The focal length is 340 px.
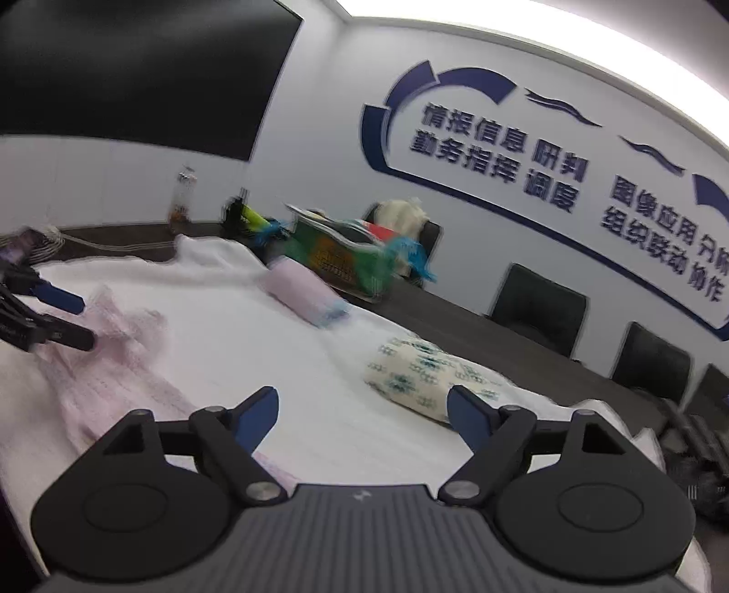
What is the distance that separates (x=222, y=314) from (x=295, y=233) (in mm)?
409

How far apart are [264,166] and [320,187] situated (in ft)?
1.800

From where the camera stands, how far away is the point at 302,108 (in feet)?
8.632

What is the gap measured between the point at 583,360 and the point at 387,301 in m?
2.215

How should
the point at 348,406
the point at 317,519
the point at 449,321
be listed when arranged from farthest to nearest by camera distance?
1. the point at 449,321
2. the point at 348,406
3. the point at 317,519

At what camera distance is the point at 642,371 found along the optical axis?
1.152 metres

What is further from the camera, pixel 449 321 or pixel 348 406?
pixel 449 321

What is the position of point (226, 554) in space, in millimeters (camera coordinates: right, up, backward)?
(-20, -35, -37)

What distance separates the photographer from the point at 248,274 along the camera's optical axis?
0.654 m

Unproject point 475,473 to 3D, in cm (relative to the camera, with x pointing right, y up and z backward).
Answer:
(2.3, -3.4, -6.3)

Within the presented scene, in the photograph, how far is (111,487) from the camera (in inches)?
1.76

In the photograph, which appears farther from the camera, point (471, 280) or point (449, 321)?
point (471, 280)

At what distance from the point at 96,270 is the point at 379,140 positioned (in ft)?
8.629

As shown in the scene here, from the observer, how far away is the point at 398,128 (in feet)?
8.333

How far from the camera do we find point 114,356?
0.312 meters

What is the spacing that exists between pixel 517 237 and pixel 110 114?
286.7 cm

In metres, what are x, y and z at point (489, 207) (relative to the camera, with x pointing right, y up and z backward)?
(0.954, 0.793, -2.395)

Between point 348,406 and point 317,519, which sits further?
point 348,406

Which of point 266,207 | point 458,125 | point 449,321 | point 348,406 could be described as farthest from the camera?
point 266,207

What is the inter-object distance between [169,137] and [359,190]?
62.98 inches

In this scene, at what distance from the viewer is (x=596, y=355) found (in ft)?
7.287

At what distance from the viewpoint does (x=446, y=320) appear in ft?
2.896

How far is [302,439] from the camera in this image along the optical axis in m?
0.333
